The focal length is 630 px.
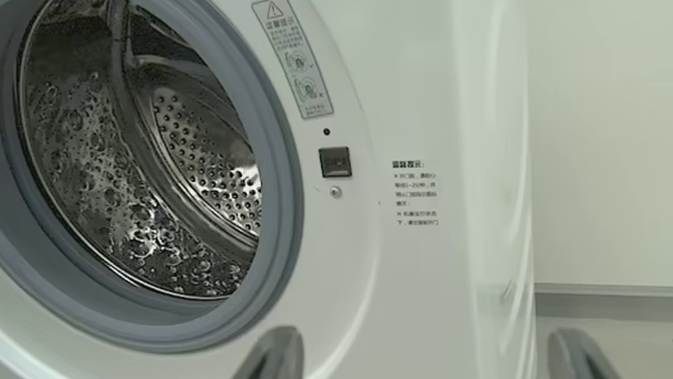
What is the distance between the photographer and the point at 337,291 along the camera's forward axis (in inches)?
19.68

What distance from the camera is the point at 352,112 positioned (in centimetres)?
45.3

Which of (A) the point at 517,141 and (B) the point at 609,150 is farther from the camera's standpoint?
(B) the point at 609,150

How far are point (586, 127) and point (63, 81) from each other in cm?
72.9

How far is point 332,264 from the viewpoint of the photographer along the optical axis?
496 mm

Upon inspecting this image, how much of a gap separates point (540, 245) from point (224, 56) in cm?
76.1

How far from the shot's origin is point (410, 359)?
477 millimetres

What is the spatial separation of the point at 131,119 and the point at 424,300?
612mm

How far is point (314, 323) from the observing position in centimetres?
51.7

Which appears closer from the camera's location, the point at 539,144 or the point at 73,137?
the point at 73,137

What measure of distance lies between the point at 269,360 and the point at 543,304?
116.7cm

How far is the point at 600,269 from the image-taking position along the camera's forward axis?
1053 millimetres

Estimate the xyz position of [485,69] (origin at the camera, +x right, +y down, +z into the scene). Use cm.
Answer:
(11.1, -8.9, 49.9)

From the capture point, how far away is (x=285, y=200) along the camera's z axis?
490 millimetres

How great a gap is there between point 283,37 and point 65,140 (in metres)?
0.451

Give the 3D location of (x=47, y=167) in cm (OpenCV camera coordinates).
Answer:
(-30.5, -2.0, 71.4)

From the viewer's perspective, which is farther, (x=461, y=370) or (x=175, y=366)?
(x=175, y=366)

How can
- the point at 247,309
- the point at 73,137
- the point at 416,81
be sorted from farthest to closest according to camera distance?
1. the point at 73,137
2. the point at 247,309
3. the point at 416,81

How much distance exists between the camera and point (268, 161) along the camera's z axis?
0.484 metres

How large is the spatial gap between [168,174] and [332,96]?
538 mm

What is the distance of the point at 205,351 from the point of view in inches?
22.41

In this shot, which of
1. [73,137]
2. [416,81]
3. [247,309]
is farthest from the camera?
[73,137]

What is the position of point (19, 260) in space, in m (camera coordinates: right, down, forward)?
(-0.297, 0.067, 0.614)
